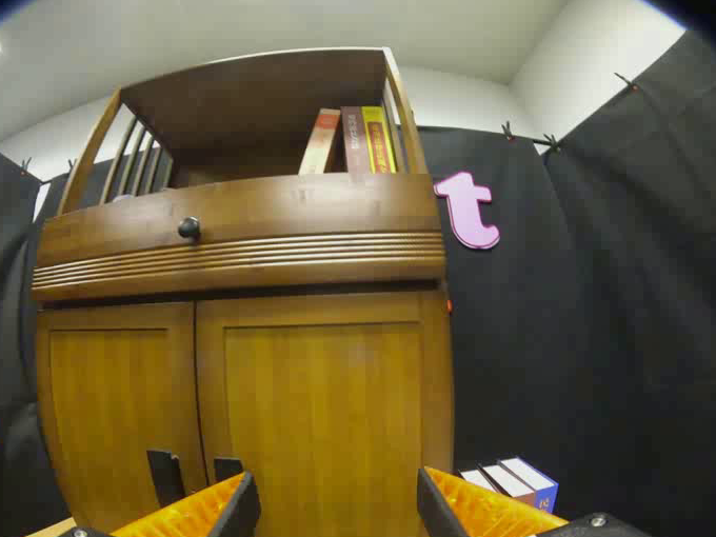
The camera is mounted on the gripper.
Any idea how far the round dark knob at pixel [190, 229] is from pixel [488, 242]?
They're about 92 cm apart.
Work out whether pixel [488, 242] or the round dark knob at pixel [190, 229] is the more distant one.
My answer is pixel [488, 242].
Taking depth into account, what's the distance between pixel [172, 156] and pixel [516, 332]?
Best guess: 123 cm.
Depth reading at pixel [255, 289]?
Around 39 cm.
